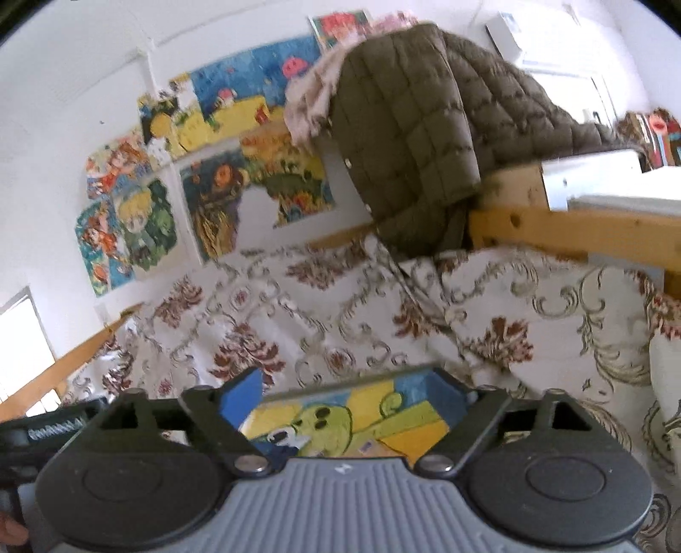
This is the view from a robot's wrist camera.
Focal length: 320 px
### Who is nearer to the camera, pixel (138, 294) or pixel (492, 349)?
pixel (492, 349)

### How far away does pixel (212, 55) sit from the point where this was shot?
0.910 metres

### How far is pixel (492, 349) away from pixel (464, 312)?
0.141 metres

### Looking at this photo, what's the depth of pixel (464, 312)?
0.499 metres

